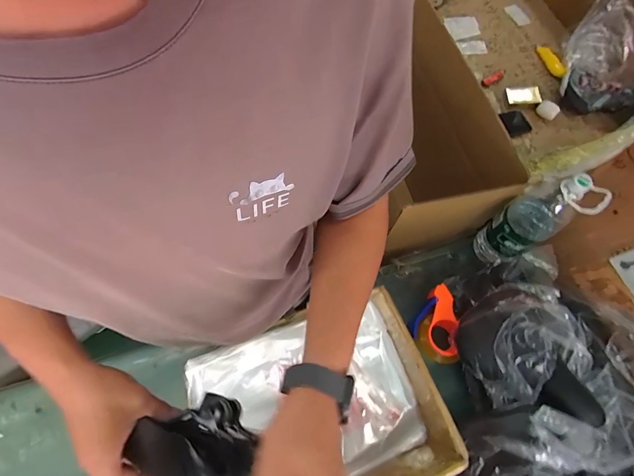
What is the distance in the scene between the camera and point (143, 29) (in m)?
0.145

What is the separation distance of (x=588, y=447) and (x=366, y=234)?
18.80 inches

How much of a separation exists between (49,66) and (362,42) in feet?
0.540

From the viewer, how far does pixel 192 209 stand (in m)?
0.217

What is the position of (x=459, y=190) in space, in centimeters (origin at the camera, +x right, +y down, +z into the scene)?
(39.2, -12.9, 91.1)

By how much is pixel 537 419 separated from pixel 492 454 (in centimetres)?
10.1

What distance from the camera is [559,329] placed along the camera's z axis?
1.926ft

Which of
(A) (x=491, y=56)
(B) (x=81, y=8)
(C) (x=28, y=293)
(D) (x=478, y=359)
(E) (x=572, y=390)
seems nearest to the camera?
(B) (x=81, y=8)

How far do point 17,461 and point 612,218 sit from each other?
1.258 meters

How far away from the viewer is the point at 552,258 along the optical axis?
0.739 m

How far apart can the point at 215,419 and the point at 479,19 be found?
1.338m

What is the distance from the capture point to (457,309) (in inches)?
29.75

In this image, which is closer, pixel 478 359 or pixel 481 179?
pixel 478 359

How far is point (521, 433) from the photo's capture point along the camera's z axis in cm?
50.7

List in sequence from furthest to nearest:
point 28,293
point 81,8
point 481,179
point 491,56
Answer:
point 491,56
point 481,179
point 28,293
point 81,8

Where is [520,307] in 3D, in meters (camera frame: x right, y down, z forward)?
(0.363, 0.124, 0.590)

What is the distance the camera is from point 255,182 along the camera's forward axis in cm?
22.7

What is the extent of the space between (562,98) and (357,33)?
3.121ft

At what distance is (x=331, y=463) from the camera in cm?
26.4

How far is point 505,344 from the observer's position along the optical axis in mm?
563

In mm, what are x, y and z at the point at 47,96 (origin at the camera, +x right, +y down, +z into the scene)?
(-122, -63, 149)

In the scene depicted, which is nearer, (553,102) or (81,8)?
(81,8)

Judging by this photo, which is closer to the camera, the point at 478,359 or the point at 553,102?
the point at 478,359
